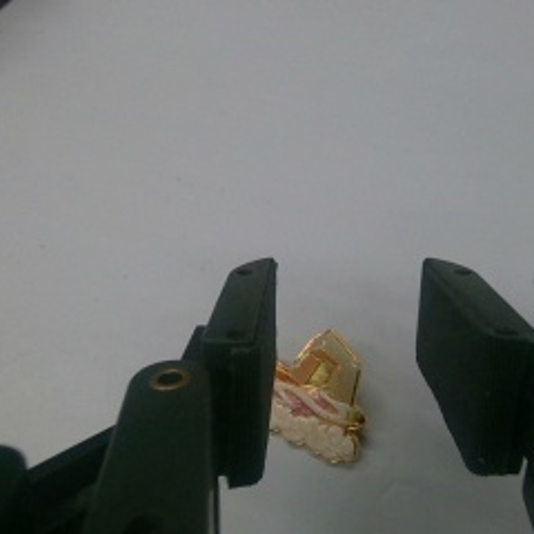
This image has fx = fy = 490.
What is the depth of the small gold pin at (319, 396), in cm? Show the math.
Physical size ≈ 3.4 cm
Opposite edges: (314, 455), (326, 333)
Size in pixels = √((326 − 314)² + (455 − 333)²) = 123 px
Distance from the camera = focal length × physical size ÷ size in pixels = 490 × 3.4 ÷ 123 = 13.5 cm
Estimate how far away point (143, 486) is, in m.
0.050
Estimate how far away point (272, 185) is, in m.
0.186
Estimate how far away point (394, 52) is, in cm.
22.7
